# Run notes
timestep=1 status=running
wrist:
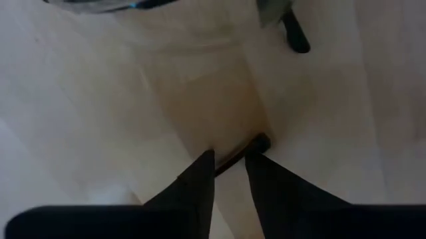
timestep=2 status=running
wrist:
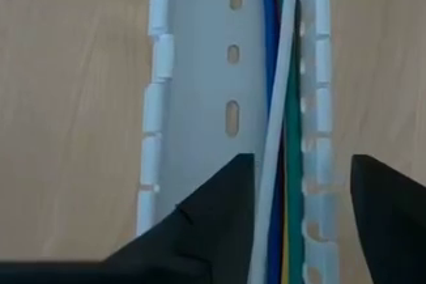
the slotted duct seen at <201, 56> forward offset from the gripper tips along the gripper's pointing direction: 5.7 centimeters
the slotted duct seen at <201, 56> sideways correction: left: 3.6 centimeters
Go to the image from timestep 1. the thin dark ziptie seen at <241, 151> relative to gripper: right: 0.3 centimeters / up: 0.5 centimeters / back: 0.1 centimeters
